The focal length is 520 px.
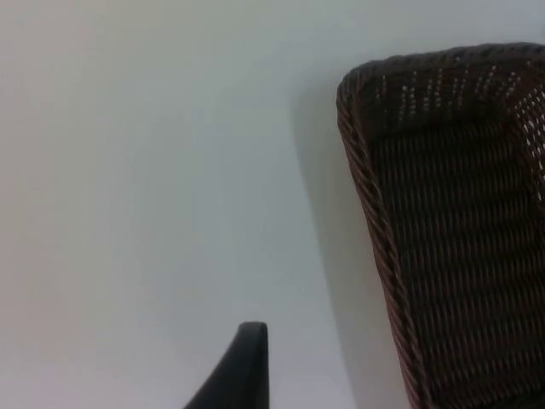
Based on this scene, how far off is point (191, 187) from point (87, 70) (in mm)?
135

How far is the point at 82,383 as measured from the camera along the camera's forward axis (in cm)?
35.7

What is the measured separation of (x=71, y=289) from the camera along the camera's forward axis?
378 millimetres

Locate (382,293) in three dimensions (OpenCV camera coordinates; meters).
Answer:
(0.083, 0.062, 0.405)

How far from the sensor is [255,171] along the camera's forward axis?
427 mm

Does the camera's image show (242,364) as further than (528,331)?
No

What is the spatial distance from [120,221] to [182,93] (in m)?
0.12

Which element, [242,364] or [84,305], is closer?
[242,364]

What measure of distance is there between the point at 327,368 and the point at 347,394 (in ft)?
0.07

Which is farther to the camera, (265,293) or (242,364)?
(265,293)

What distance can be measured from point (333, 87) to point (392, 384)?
0.25 m

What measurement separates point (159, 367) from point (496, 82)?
0.34 meters

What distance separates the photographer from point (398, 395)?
15.02 inches

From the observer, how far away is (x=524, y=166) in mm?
447

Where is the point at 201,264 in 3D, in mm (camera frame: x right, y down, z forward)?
(-56, 38, 395)

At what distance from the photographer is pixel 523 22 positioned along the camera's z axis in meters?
0.51

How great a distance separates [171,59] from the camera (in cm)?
45.1

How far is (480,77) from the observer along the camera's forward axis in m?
0.41

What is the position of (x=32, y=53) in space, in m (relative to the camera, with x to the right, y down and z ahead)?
(-0.202, -0.133, 0.438)

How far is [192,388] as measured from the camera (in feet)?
1.20

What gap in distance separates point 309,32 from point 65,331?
0.32 metres
